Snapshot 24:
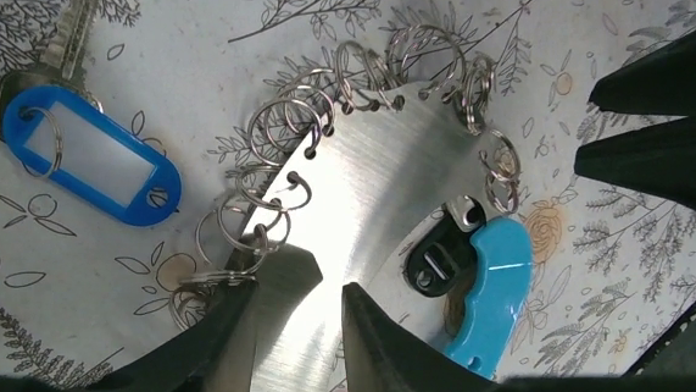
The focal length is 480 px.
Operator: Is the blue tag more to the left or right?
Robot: left
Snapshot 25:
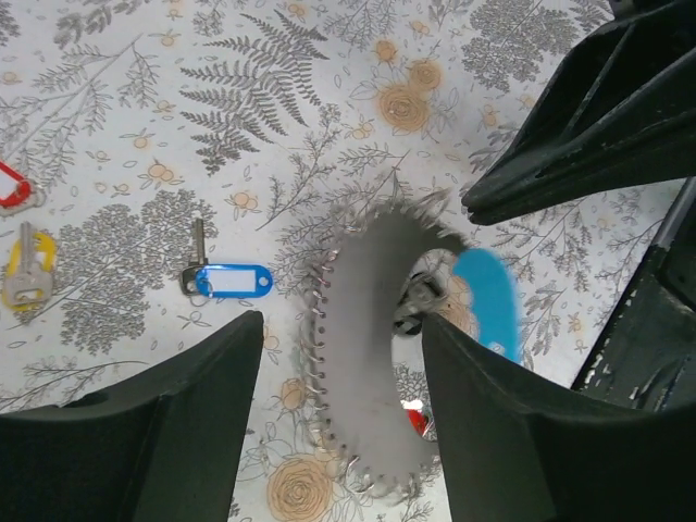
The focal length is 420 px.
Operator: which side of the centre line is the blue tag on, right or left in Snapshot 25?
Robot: left
